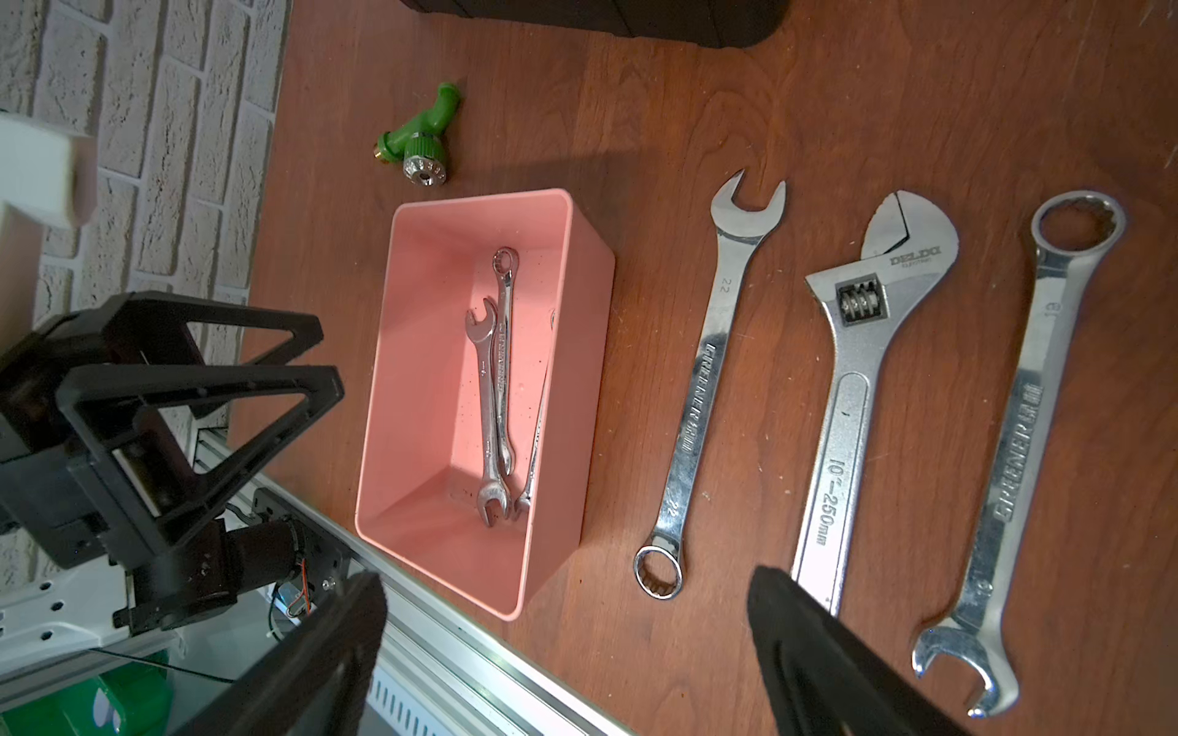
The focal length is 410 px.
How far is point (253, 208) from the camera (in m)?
0.629
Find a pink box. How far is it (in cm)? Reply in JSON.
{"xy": [419, 519], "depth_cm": 32.3}
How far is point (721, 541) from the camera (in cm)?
25.6
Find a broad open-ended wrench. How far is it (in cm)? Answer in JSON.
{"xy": [742, 228], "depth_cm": 25.3}
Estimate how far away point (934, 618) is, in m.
0.203
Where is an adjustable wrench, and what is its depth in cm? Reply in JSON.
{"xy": [869, 292], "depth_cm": 21.5}
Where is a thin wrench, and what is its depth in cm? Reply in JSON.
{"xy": [505, 264], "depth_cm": 35.1}
